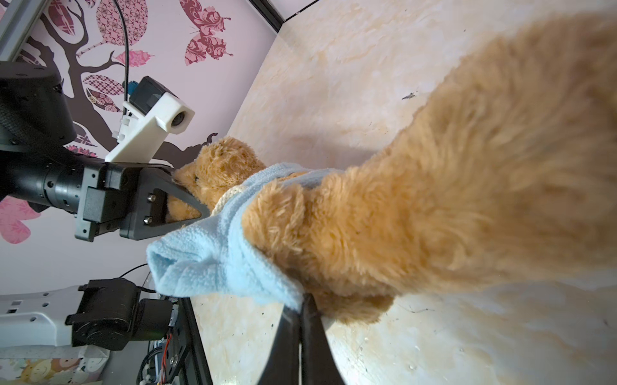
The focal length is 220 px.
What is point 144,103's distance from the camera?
208 millimetres

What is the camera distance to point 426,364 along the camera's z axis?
0.488 ft

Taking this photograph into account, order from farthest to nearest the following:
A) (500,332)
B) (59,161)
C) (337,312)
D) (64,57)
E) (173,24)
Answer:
(173,24), (64,57), (59,161), (500,332), (337,312)

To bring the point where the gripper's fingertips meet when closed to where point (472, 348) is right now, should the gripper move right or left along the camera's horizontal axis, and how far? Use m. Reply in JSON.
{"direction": "right", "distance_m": 0.110}

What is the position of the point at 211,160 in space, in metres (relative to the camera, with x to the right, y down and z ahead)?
(-0.085, -0.020, 0.210)

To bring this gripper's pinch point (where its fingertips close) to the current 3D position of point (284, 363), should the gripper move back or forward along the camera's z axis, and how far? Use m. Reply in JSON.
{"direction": "back", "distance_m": 0.035}

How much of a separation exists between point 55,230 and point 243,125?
532mm

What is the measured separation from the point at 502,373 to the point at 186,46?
0.80m

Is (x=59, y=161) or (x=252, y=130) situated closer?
(x=59, y=161)

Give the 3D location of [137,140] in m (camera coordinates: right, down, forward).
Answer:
(-0.159, -0.039, 0.212)

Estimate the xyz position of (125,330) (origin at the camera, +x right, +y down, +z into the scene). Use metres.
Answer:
(-0.272, 0.218, 0.340)

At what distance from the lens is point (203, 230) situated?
4.85 inches

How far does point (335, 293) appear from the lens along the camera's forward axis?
0.322ft

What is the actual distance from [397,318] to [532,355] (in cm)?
7.3

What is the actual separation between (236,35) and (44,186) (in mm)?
645

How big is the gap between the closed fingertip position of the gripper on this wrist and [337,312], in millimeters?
20

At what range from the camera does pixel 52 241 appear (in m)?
0.55

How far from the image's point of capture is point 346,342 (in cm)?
19.0

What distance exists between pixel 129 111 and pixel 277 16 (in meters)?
0.67

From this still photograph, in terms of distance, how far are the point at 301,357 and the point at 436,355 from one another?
0.449ft

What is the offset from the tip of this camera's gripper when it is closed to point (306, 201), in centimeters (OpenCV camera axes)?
(0.4, -4.2, 0.8)

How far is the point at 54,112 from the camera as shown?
0.20 metres

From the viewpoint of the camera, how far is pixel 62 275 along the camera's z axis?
22.48 inches

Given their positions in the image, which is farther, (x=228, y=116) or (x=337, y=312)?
(x=228, y=116)

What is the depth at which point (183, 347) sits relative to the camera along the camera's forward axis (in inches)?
13.80

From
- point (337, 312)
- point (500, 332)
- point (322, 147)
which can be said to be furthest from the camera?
point (322, 147)

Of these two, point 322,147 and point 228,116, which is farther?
point 228,116
